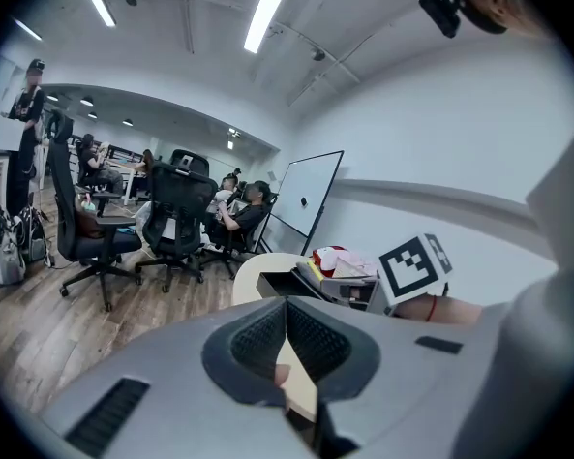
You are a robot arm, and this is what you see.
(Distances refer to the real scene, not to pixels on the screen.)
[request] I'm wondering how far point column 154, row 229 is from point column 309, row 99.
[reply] 121.7 inches.
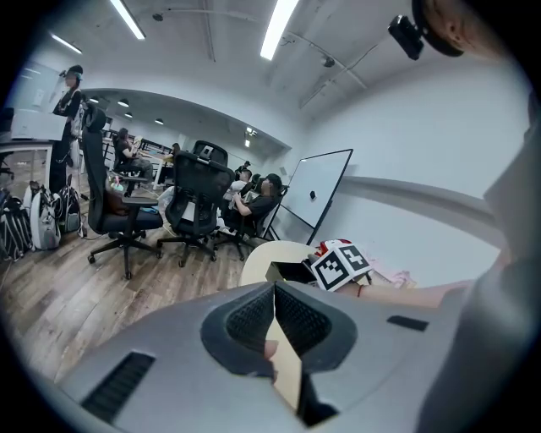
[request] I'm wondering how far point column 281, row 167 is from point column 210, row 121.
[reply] 134.4 inches.
